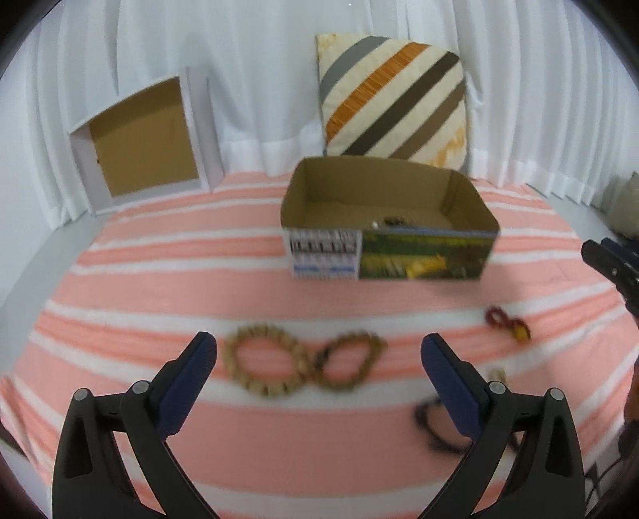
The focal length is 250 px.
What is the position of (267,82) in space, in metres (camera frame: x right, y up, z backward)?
(-0.112, 0.411, -0.440)

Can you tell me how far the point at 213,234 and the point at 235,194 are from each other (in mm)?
152

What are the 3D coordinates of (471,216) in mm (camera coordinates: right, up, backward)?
(249, 76, -335)

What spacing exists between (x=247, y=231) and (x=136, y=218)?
1.098 ft

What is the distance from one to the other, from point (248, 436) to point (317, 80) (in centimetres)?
67.4

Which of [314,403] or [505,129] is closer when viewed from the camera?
[314,403]

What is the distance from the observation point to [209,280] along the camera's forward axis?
1.064 feet

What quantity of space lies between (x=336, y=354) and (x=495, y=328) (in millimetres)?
205

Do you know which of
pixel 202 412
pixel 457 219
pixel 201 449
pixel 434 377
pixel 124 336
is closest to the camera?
pixel 434 377

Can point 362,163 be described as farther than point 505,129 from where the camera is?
No

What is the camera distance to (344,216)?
0.43 m

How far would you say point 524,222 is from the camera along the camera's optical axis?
42.5cm

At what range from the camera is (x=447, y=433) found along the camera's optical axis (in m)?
0.16

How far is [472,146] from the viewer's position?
0.52 m

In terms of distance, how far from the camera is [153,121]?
466 millimetres

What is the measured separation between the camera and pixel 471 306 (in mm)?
273

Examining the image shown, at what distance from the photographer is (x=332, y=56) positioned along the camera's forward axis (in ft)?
1.36
